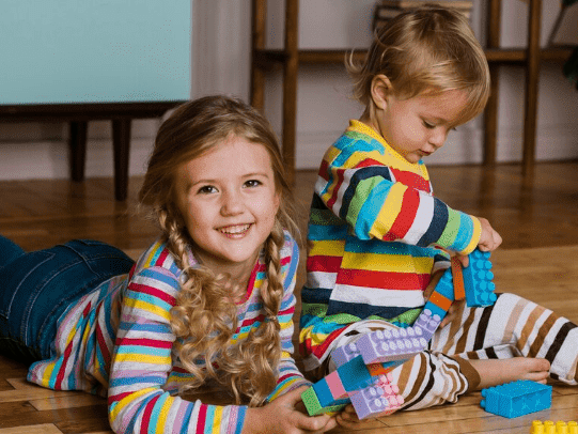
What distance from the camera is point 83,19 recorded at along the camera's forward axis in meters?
3.25

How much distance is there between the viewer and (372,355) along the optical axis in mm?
1376

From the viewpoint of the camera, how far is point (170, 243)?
151 centimetres

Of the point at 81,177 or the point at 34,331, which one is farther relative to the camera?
the point at 81,177

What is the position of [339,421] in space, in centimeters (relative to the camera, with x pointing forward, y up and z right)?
(150, -25, 6)

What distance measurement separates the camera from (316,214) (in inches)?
69.1

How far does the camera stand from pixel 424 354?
1.68 meters

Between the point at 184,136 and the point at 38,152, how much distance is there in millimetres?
2419

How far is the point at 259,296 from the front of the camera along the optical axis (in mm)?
1604

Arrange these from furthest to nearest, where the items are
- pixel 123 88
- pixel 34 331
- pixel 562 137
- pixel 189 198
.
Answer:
pixel 562 137
pixel 123 88
pixel 34 331
pixel 189 198

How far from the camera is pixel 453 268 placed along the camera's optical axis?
170cm

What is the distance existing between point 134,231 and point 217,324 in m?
1.44

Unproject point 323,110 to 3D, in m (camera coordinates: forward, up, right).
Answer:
(4.21, 0.37, 0.12)

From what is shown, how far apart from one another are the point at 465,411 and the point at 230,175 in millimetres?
491

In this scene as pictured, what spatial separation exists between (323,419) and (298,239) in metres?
0.29

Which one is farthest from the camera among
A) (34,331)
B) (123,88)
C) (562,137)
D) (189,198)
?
(562,137)

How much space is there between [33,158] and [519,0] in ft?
5.98

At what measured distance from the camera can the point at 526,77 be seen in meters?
4.14

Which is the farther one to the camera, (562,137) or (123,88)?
(562,137)

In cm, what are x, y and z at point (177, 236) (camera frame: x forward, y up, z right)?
(151, -2, -14)

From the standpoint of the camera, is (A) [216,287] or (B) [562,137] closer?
(A) [216,287]

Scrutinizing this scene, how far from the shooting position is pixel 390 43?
5.60 feet

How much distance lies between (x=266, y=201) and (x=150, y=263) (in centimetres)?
16
